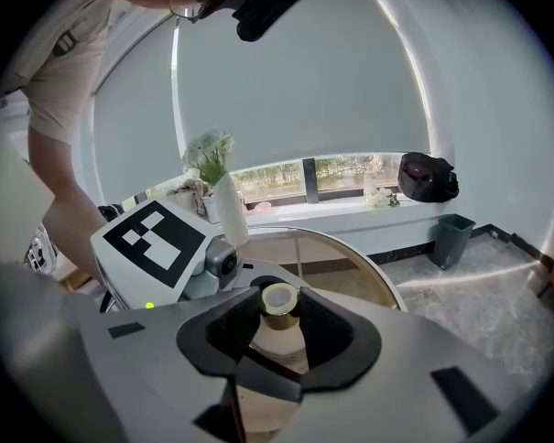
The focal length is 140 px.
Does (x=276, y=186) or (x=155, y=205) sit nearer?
(x=155, y=205)

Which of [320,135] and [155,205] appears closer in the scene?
[155,205]

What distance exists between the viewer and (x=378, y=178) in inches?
37.40

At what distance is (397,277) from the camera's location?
2.084 feet

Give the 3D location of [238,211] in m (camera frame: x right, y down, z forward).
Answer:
(-0.107, -0.027, 0.377)

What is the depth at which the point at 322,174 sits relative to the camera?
996mm

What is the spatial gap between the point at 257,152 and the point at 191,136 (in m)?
0.522

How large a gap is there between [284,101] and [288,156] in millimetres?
347

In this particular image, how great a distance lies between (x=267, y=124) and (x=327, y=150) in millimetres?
391

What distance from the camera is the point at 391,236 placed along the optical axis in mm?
677

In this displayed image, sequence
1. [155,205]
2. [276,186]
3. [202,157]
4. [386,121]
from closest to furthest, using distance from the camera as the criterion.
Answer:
[155,205], [202,157], [386,121], [276,186]

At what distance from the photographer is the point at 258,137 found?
76.4 centimetres

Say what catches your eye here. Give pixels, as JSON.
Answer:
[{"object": "black bag", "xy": [427, 178]}, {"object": "grey bin", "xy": [452, 239]}]

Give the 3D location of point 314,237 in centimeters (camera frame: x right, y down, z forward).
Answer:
(10.9, 4.7, 39.1)

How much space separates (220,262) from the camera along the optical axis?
10.0 cm

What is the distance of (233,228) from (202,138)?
0.249 m

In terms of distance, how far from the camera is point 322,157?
2.524 feet

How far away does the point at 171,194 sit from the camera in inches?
29.32
